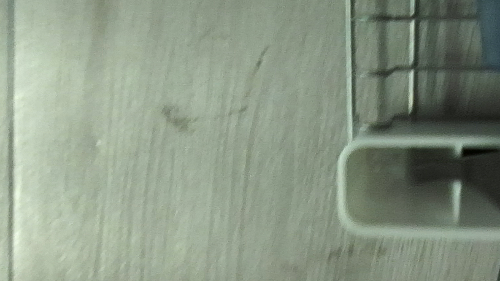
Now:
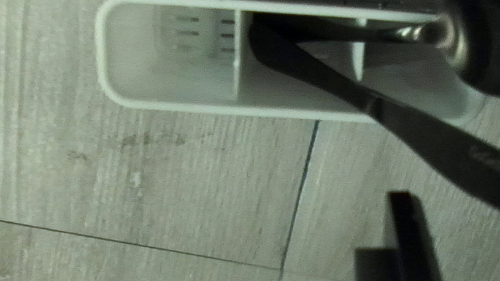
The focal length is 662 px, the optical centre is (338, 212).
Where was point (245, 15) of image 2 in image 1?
[463, 149]
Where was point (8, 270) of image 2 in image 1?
out of view
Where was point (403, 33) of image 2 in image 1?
out of view
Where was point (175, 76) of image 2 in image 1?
[398, 205]
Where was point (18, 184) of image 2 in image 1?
out of view
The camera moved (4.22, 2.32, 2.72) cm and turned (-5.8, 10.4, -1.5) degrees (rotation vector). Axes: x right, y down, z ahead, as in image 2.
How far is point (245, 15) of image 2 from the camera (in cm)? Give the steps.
Same point in image 1: (463, 149)
Lens distortion: small
Corrected for the turn = (463, 149) rotated by (5.8, -10.4, 1.5) degrees = (345, 84)
Disparity in x = 345 - 245 = 100 px
Pixels from centre = 345 - 338 = 7 px
Depth = (focal length × move right - pixels from centre × move ahead) / disparity = (662 × 4.22 - 7 × 2.72) / 100 = (2793.64 - 19.04) / 100 = 2774.6 / 100 = 27.7 cm
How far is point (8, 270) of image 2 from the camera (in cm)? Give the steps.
Same point in image 1: out of view, so can't triangulate
Estimated depth ≈ 39.9 cm
